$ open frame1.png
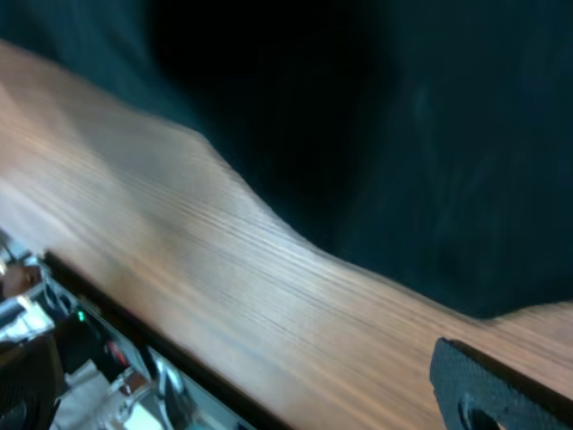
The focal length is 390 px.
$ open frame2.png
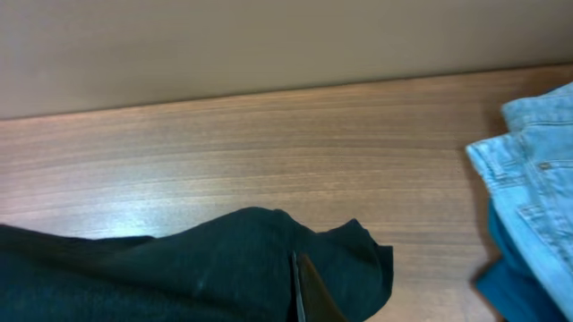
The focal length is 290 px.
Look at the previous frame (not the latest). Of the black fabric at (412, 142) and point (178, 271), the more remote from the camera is point (178, 271).
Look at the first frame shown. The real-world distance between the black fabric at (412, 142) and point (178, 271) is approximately 216 millimeters.
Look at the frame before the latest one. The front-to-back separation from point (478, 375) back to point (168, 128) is 119 millimeters.
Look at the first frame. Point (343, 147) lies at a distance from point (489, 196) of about 50 millimeters.
